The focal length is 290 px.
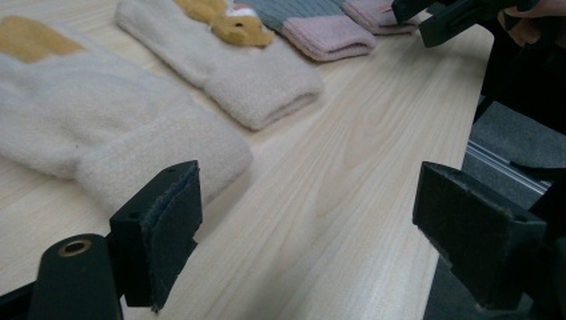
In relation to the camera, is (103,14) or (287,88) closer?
(287,88)

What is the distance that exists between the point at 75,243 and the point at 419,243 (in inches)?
6.30

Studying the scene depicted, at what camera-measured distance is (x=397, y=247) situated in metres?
0.158

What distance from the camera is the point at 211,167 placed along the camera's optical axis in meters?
0.143

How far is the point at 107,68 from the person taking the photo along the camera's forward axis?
0.591 ft

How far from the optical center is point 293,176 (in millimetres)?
174

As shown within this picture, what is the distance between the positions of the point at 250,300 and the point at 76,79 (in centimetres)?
14.2

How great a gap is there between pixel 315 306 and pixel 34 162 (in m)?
0.144

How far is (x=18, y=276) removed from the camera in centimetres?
11.7

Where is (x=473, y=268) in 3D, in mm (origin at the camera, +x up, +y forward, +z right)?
(-27, 72, 48)

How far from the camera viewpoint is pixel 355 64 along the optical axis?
265 millimetres

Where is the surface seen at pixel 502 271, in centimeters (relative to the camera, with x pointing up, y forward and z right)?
(-2.5, 6.4, 4.9)

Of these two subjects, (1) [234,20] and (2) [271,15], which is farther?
(2) [271,15]

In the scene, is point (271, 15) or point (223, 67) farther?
point (271, 15)

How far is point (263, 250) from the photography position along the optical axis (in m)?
0.143

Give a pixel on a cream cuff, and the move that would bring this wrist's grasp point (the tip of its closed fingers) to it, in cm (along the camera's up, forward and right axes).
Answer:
[152,156], offset (0.9, 2.5, -7.2)

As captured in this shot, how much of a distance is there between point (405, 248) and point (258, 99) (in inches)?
4.85

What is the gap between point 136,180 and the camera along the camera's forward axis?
129 mm
